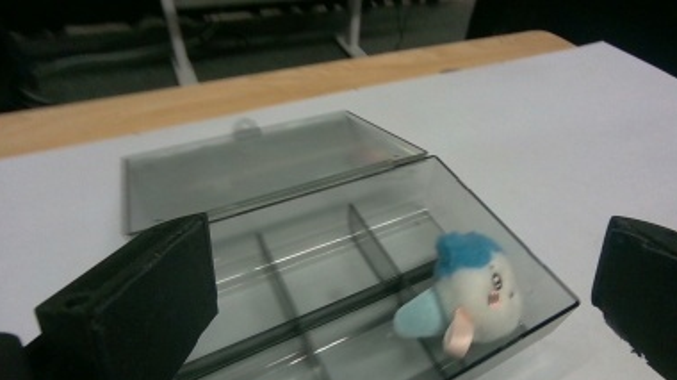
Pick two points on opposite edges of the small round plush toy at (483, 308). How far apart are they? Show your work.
Physical size ~ 4.5 cm
Edges: (437, 282), (516, 326)
Size in pixels = sqrt((516 - 437)**2 + (326 - 282)**2) = 90 px
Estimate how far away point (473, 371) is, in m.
0.165
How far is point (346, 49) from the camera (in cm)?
185.9
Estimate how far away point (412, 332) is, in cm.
17.6
